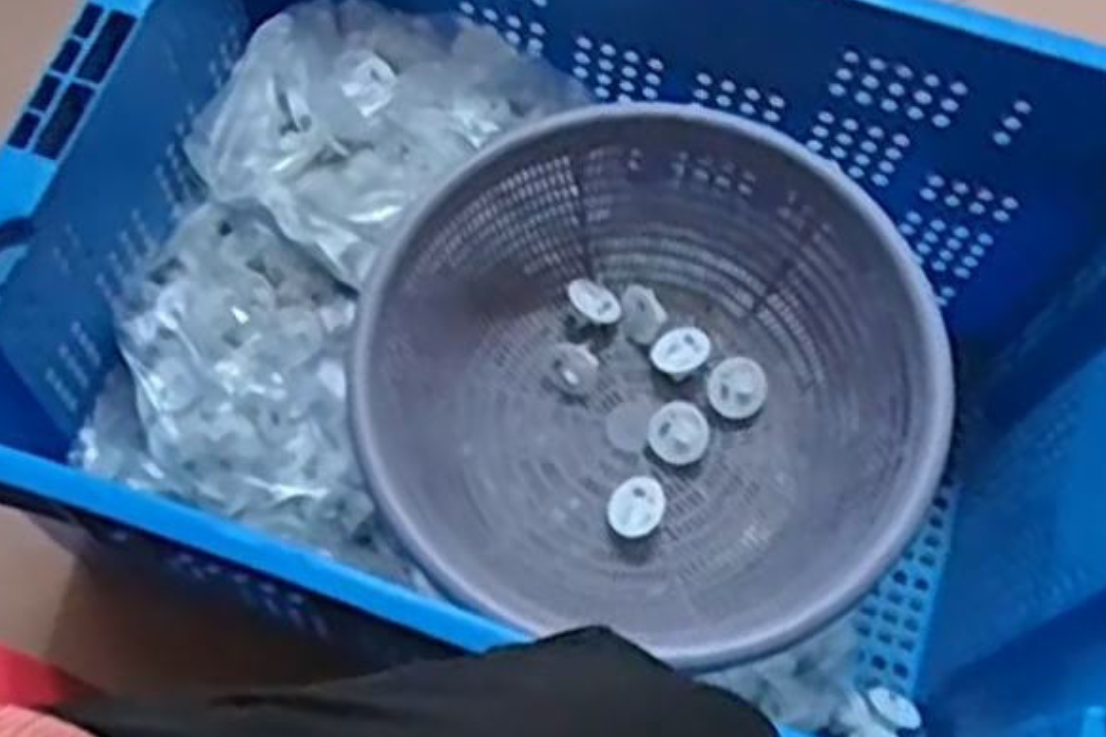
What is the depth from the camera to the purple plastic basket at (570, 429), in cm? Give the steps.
Edges: (349, 388), (954, 388)
Real size across the line of sight ~ 32.8 cm
Size in the image = 954 - 349 = 605 px
Focal length ~ 1420 px
Distance = focal length * real size / size in the image = 1420 * 32.8 / 605 = 77.0 cm
